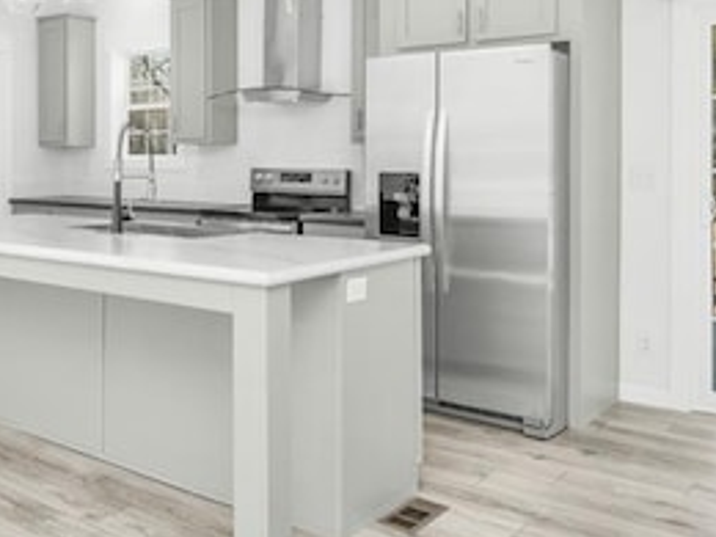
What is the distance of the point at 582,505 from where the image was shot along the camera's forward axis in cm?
340

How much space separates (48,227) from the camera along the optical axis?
367 cm

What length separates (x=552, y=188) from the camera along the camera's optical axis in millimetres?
4111

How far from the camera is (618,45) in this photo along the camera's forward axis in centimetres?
462

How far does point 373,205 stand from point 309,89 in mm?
1182

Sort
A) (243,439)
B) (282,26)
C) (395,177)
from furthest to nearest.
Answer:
(282,26), (395,177), (243,439)

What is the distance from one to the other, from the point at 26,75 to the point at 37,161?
692 millimetres

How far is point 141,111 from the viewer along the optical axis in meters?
6.49

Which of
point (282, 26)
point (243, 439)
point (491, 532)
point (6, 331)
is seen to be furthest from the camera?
point (282, 26)

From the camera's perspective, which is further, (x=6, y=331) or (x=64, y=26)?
(x=64, y=26)

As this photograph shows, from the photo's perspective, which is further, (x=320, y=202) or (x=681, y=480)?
(x=320, y=202)

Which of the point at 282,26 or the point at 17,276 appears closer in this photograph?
the point at 17,276

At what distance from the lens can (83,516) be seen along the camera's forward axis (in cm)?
293

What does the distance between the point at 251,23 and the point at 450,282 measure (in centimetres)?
250

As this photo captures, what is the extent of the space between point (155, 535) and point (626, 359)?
9.22 feet

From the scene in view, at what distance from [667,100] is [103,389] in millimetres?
3035

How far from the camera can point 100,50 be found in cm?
647

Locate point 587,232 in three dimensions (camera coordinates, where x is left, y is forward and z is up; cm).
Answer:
(-103, 439, 19)

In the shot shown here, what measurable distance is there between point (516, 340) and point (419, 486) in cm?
103

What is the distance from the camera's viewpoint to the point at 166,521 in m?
2.95

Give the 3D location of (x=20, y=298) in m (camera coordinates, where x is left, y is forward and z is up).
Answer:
(1.45, 3.60, -0.14)

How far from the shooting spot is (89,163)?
669 centimetres

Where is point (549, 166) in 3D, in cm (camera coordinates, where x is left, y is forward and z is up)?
(-81, 409, 47)
